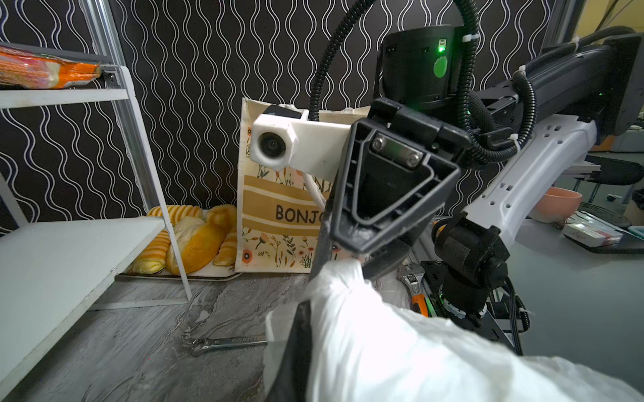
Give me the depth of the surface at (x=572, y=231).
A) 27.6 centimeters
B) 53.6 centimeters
B)
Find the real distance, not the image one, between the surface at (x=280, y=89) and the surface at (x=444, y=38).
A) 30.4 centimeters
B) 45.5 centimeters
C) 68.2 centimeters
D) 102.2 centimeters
B)
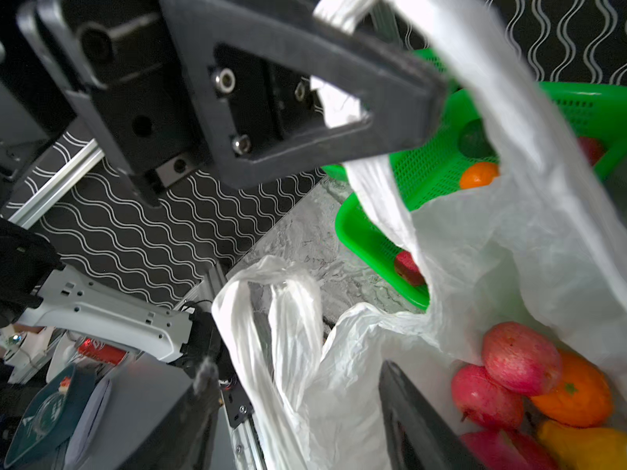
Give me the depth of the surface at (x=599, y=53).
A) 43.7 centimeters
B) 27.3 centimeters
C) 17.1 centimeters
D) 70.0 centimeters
A)
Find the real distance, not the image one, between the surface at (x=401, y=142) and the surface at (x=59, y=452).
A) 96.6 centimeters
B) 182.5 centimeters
A)
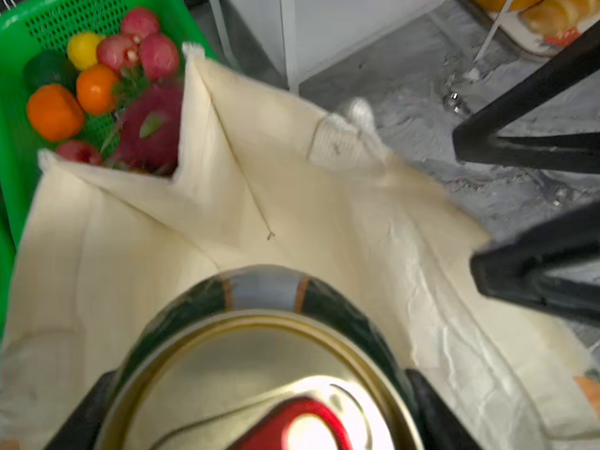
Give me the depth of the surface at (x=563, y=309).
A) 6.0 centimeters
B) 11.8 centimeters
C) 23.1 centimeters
B)
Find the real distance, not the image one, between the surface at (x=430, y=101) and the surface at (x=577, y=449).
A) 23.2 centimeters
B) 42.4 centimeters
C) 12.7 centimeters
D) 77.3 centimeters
B)
